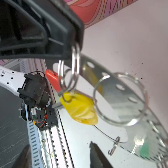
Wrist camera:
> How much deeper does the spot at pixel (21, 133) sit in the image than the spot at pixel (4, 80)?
11.2 centimetres
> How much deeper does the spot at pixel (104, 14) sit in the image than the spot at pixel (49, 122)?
24.5 centimetres
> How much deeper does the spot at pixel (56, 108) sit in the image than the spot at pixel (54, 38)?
43.9 centimetres
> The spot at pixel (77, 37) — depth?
6.0 centimetres
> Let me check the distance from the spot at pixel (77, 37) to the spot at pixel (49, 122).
45.4 centimetres
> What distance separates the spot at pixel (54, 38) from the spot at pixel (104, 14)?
74.2 centimetres
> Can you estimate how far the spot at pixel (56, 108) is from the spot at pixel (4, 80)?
21.0 centimetres
